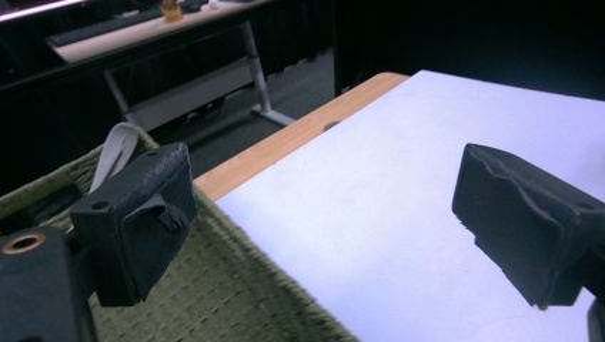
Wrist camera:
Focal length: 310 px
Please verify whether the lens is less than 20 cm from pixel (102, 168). No
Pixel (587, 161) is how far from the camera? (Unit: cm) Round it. 37 cm
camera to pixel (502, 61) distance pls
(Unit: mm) 884 mm
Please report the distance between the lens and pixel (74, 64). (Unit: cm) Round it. 84 cm
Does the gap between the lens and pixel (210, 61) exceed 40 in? Yes
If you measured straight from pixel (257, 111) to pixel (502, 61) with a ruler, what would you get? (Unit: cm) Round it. 138 cm
